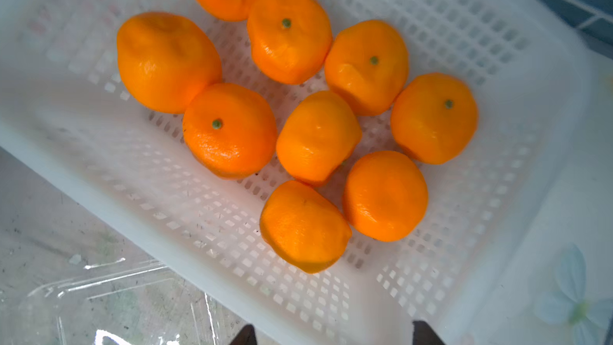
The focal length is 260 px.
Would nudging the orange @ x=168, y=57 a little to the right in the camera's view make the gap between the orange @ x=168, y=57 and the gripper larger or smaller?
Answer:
smaller
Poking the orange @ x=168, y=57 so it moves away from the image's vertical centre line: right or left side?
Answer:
right
